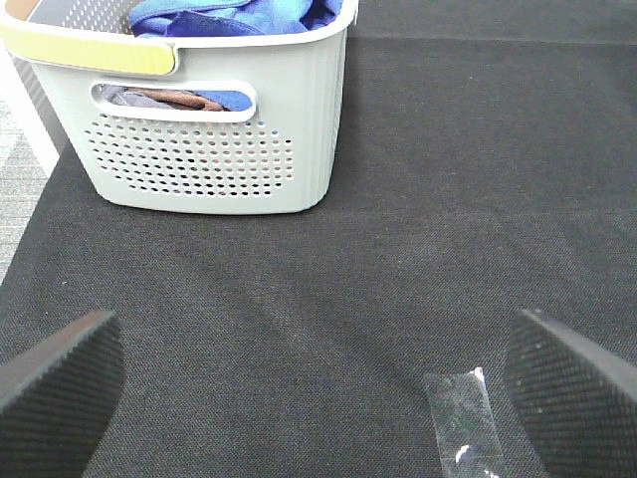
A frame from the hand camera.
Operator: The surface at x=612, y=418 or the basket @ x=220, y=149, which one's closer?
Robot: surface at x=612, y=418
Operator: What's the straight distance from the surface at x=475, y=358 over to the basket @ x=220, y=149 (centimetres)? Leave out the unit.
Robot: 26.0
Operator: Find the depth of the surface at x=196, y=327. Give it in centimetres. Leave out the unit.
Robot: 39.7
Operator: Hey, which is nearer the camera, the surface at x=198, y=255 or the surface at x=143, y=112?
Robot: surface at x=143, y=112
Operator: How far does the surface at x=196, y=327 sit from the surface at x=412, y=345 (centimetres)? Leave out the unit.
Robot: 17.3
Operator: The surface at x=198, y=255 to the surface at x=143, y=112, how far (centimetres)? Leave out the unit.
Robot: 13.6
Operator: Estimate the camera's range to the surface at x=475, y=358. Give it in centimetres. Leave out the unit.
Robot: 38.0
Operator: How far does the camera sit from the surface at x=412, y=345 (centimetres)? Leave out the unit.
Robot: 38.8
